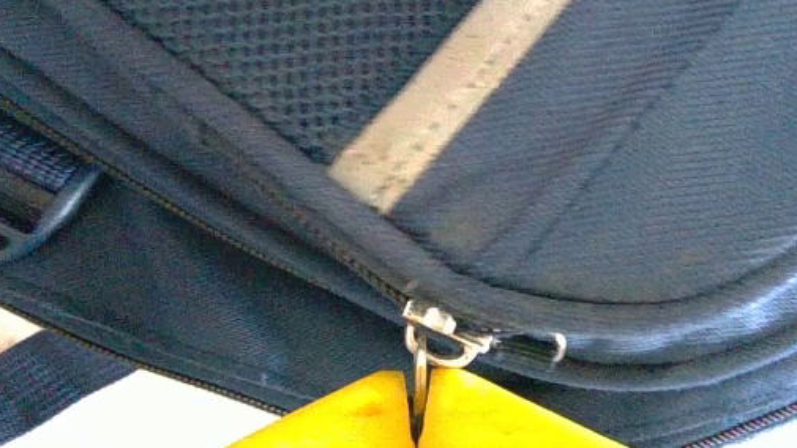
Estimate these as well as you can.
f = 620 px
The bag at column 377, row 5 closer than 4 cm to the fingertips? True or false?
False.
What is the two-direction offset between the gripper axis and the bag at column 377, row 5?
Left 0.6 cm, then up 5.4 cm.
